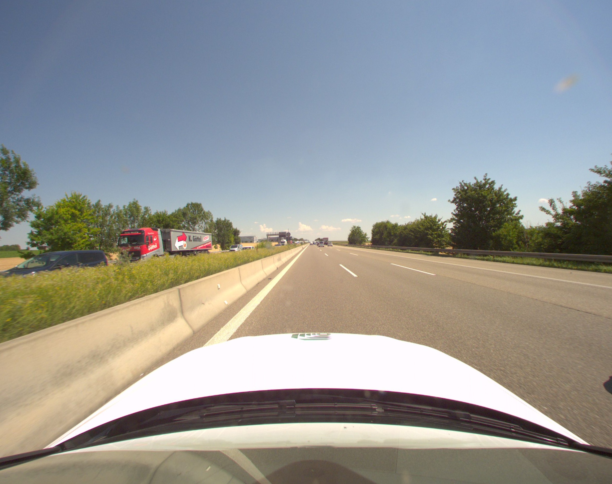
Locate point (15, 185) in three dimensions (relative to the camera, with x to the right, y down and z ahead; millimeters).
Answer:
(-23904, -4560, 20070)

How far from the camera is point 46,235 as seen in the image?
22718mm

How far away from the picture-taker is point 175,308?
4.01 meters

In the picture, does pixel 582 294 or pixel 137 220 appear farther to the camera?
pixel 137 220

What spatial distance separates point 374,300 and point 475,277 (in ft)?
21.4

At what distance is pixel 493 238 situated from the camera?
21998mm

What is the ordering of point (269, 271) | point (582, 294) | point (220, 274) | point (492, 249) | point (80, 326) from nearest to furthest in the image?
point (80, 326) < point (220, 274) < point (582, 294) < point (269, 271) < point (492, 249)

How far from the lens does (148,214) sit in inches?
1416

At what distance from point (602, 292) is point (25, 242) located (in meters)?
37.4

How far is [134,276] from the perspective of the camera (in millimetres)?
4493

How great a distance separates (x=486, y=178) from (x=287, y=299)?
2586 cm

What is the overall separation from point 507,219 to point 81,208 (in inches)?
1689

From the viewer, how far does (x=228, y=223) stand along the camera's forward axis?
2730 inches

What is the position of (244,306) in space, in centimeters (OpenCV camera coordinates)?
(-152, 158, 601)

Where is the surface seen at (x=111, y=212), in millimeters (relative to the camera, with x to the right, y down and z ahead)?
(-24405, -3674, 30544)

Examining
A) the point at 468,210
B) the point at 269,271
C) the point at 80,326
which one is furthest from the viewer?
the point at 468,210

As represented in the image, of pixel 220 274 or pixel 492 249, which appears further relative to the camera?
pixel 492 249

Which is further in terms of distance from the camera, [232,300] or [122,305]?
[232,300]

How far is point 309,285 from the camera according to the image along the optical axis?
28.4ft

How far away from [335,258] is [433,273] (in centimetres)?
1188

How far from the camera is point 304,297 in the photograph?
6862 mm

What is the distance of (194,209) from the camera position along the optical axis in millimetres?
52528

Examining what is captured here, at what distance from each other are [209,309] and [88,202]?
31368mm
